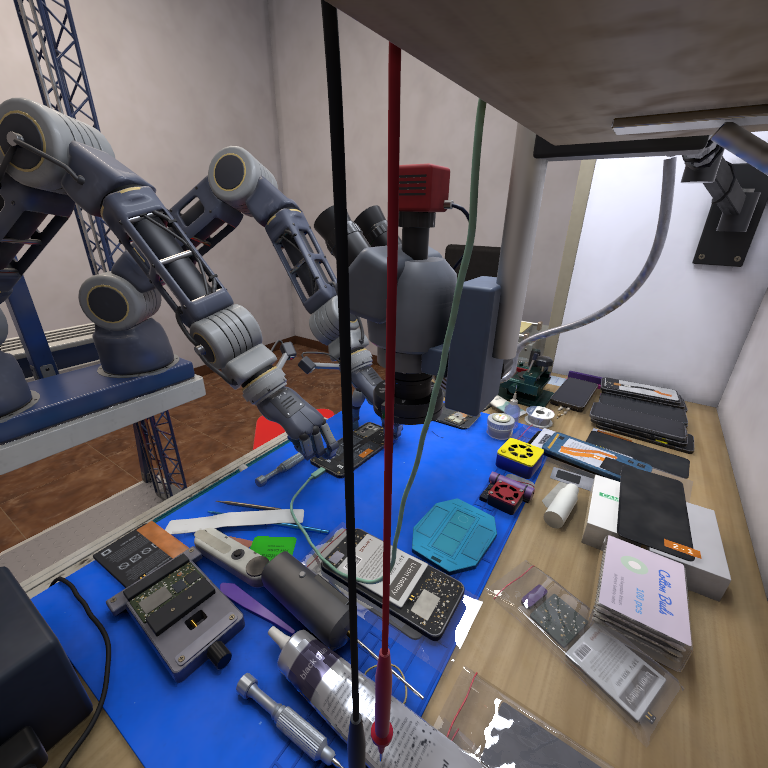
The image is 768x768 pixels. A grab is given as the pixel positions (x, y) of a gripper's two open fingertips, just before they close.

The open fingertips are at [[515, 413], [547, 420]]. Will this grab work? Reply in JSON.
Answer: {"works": false, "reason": "finger_hits_object"}

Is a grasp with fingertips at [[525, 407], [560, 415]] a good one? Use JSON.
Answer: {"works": false, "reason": "misses"}

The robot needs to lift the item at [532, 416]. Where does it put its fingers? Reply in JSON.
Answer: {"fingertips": [[520, 415], [558, 423]]}

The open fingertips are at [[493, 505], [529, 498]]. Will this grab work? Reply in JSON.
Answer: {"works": false, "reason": "too_narrow"}

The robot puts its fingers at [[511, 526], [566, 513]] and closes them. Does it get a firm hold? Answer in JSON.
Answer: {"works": false, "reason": "misses"}

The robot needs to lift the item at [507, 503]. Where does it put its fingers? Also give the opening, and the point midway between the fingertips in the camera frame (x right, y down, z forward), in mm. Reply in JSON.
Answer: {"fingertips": [[479, 487], [528, 507]], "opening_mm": 75, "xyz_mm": [176, 167, 568]}

